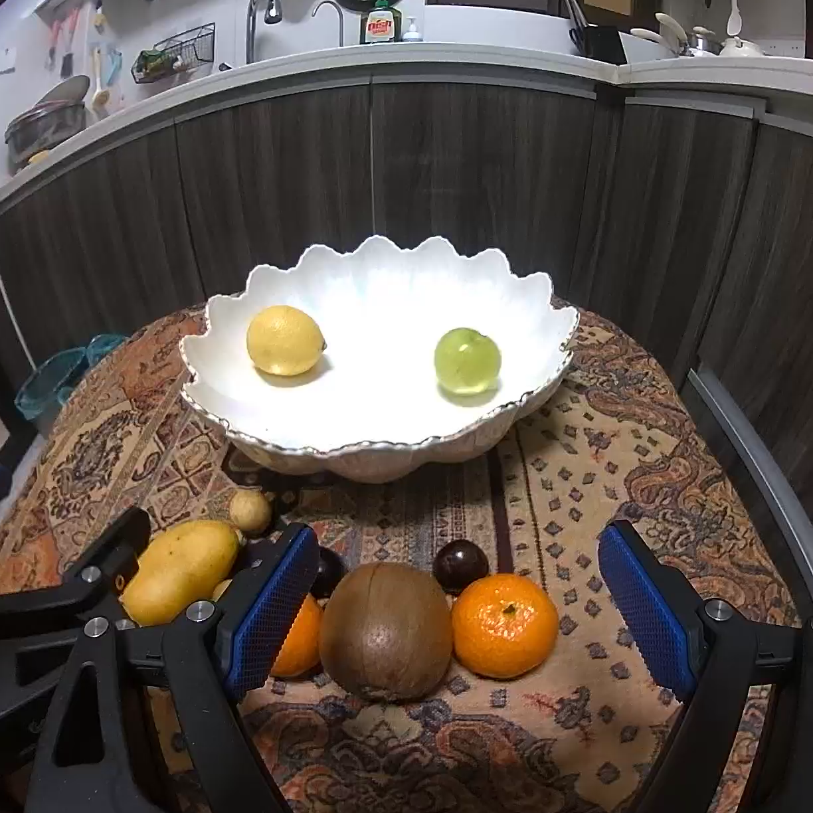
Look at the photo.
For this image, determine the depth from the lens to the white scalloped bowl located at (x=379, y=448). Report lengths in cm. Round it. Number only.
18

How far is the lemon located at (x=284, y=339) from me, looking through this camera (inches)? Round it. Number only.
11

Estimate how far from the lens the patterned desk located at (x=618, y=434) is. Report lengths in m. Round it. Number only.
0.28

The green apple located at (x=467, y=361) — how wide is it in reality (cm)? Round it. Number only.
5

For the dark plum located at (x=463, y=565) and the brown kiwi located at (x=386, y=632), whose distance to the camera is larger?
dark plum

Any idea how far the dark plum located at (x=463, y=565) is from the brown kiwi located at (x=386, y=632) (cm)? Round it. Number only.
6

